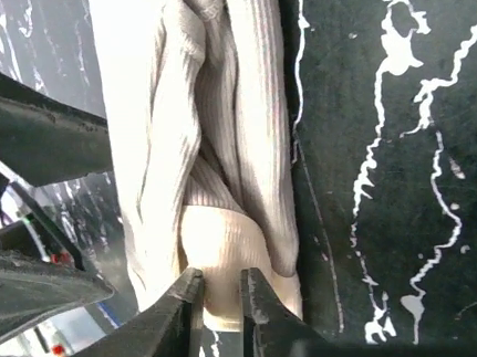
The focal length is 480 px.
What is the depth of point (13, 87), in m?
0.192
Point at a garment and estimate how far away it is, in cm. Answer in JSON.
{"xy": [183, 1], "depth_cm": 12.5}
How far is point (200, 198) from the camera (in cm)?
14.8
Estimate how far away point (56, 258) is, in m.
0.528
